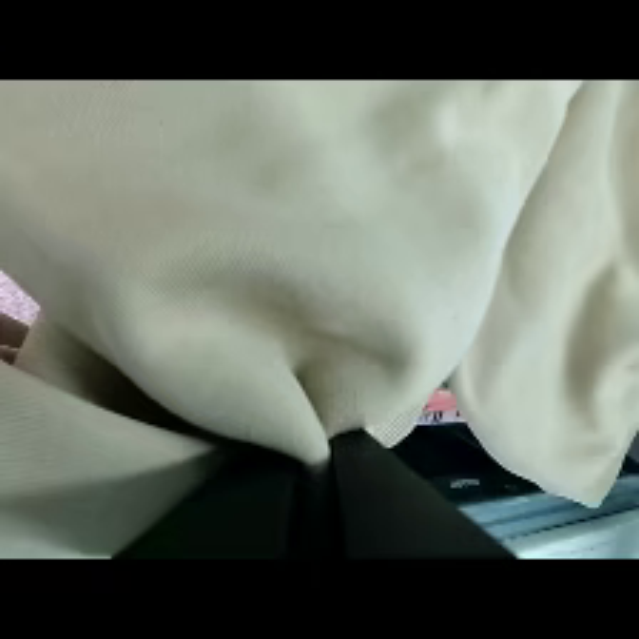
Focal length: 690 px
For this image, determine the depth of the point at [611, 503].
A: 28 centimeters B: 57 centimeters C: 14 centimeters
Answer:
B
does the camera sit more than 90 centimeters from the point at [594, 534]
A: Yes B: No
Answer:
B
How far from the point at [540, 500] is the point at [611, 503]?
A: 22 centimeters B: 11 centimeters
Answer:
B
